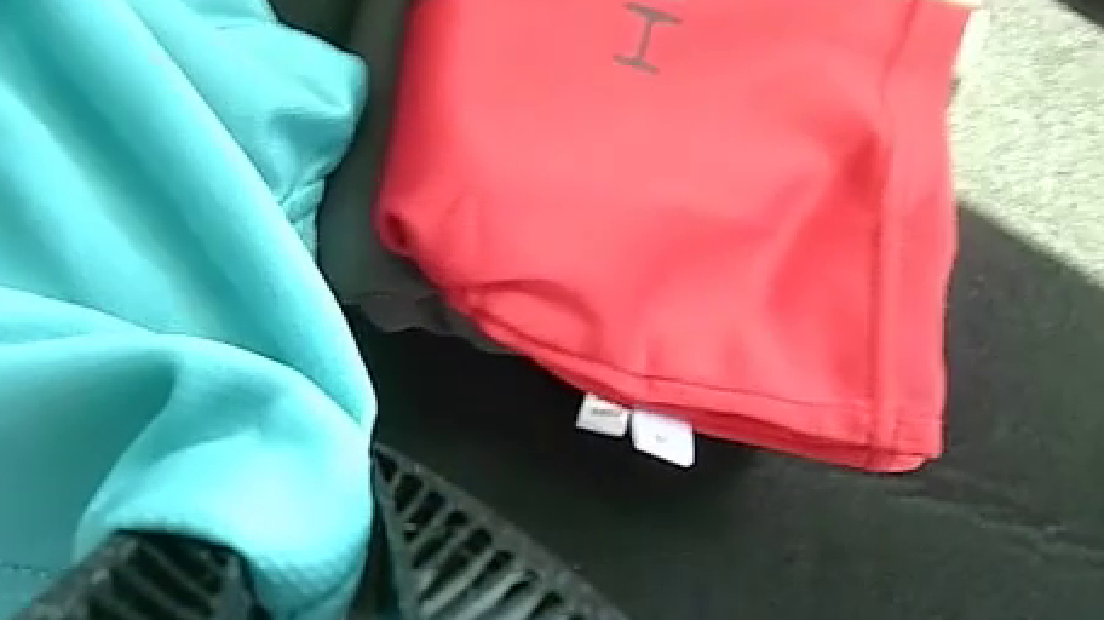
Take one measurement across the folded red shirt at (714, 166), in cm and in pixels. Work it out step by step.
True span ~ 16.8 cm
Endpoints: (362, 12), (950, 270)
Apparent span = sqrt((950 - 362)**2 + (270 - 12)**2) = 642 px
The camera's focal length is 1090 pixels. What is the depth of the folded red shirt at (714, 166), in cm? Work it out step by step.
Distance = focal length * true span / apparent span = 1090 * 16.8 / 642 = 28.5 cm
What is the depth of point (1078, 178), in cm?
39.4
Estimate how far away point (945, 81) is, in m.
0.305
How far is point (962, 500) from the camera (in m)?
0.362
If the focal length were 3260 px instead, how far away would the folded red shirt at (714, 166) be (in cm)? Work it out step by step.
Distance = focal length * true span / apparent span = 3260 * 16.8 / 642 = 85.3 cm
